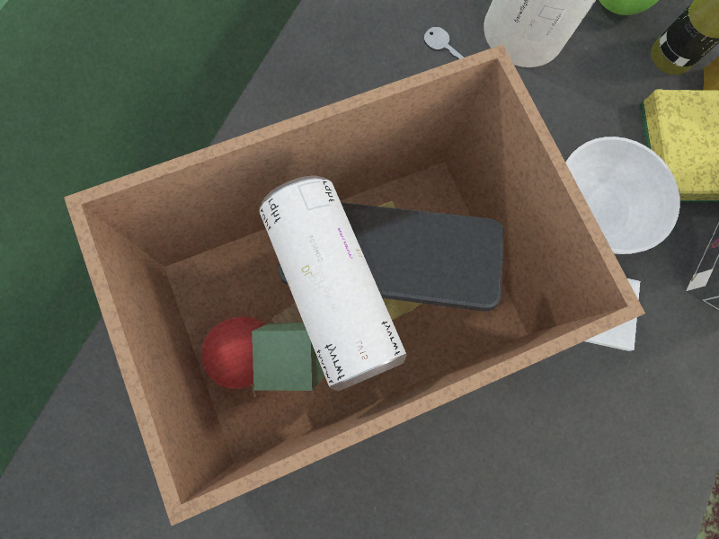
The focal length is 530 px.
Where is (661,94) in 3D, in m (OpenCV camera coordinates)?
(0.298, -0.173, 0.524)

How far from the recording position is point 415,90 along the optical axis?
0.355 meters

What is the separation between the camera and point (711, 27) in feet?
1.619

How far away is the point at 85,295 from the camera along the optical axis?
2.222ft

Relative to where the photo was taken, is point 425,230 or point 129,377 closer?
point 129,377

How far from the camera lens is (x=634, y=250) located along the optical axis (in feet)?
1.543

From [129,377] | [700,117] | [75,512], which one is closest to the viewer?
[129,377]

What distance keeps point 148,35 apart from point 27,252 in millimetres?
254

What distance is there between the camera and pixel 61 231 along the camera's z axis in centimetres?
56.6

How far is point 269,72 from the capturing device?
53.5cm

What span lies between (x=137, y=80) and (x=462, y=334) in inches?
16.92

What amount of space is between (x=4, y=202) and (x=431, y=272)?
1.265ft

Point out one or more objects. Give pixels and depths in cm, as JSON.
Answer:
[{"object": "phone", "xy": [430, 255], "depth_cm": 36.2}, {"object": "can", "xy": [331, 282], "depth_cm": 32.2}, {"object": "block", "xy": [284, 358], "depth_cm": 37.9}, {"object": "bowl", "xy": [626, 192], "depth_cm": 52.2}]

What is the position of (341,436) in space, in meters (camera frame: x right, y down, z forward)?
(-0.010, 0.094, 0.298)

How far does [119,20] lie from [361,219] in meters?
0.322

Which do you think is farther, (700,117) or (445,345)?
(700,117)

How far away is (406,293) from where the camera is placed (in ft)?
1.139

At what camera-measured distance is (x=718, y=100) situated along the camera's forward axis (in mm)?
527
